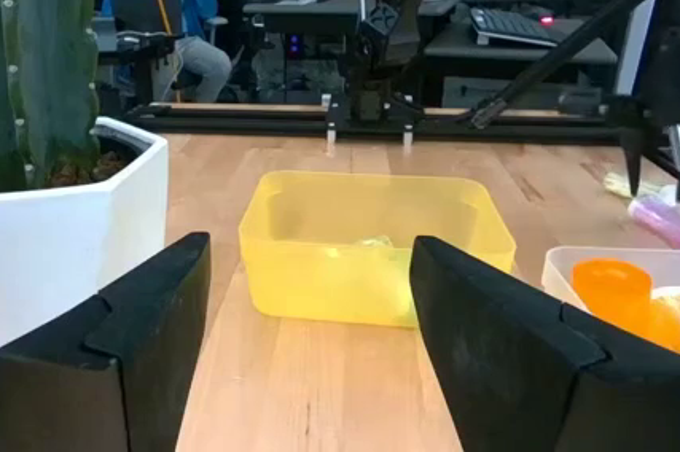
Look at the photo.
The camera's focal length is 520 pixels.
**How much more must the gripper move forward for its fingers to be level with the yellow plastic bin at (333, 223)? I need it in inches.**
~13.1 inches

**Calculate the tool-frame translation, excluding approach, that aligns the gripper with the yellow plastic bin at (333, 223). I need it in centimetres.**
Right by 5.1 centimetres, down by 15.2 centimetres

